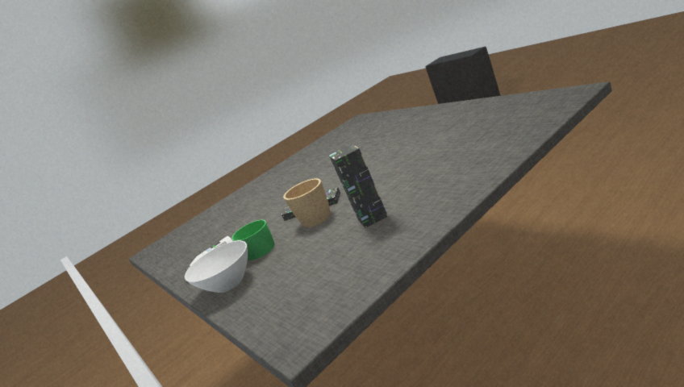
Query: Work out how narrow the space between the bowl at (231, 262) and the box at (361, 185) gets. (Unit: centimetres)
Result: ~25.6 cm
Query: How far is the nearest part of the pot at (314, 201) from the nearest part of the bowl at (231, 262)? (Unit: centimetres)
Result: ~14.8 cm
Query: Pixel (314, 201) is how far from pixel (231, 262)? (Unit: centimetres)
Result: ~24.7 cm
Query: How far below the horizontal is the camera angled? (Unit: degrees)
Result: ~20°
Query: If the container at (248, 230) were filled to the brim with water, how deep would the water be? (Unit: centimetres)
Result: ~5.6 cm
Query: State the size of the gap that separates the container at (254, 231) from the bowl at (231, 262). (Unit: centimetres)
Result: ~0.7 cm
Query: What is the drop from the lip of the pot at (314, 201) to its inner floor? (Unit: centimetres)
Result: ~8.6 cm
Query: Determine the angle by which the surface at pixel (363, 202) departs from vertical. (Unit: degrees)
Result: ~0°
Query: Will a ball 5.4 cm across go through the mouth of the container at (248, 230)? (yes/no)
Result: Yes
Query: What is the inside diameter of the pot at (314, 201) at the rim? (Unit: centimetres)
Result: ~9.5 cm
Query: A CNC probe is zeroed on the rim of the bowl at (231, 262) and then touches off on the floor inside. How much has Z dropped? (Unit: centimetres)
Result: ~5.9 cm
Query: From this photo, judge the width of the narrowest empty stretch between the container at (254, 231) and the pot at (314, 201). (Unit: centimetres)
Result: ~6.9 cm
